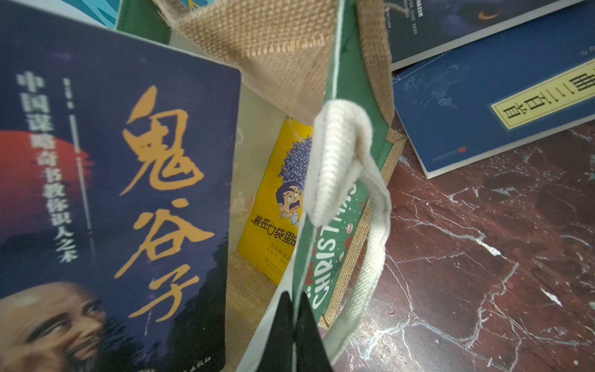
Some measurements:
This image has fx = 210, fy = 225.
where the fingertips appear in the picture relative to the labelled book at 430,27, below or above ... below
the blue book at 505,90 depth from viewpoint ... 21.2 cm
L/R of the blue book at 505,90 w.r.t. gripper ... right
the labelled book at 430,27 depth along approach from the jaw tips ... 23.8 cm
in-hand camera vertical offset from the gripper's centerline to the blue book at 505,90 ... up by 7.1 cm
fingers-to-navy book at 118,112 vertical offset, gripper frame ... up by 7.4 cm
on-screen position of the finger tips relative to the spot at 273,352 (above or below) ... above
